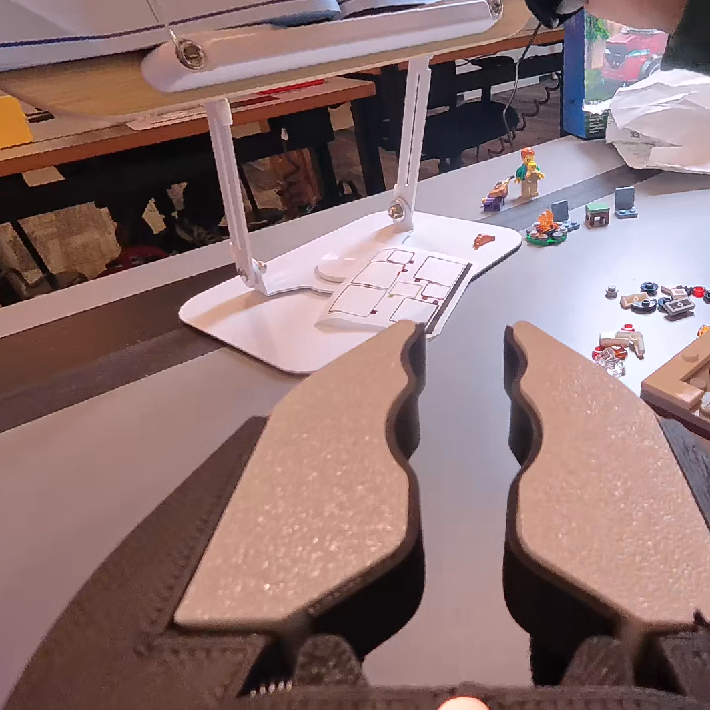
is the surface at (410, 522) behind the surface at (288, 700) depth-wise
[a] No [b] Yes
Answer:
b
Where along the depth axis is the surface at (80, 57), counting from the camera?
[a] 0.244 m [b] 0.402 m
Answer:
a
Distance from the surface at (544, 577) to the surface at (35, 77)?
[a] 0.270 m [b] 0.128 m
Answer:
a
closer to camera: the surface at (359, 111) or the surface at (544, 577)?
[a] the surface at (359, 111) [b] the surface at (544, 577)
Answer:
b
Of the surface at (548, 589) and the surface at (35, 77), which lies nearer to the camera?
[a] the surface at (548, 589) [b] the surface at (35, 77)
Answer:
a
